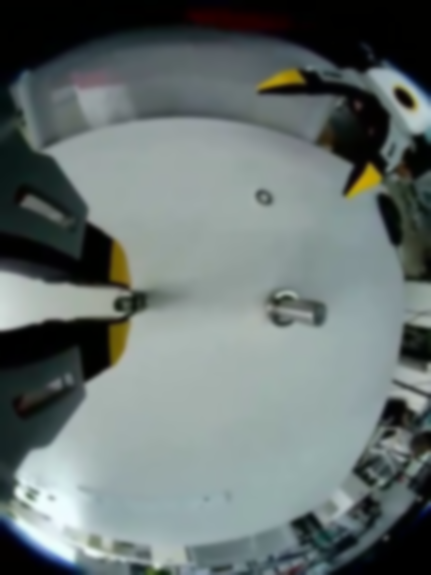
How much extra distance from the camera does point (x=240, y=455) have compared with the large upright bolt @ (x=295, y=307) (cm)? 4.5cm.
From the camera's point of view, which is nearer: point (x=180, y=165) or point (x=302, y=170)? Point (x=180, y=165).
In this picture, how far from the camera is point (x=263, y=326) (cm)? 19.0cm.
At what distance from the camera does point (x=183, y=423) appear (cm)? 17.6cm.
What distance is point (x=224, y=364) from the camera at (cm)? 18.3cm.
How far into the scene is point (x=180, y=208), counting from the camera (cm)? 17.0cm.
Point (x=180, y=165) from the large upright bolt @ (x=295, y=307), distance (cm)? 18.2cm.
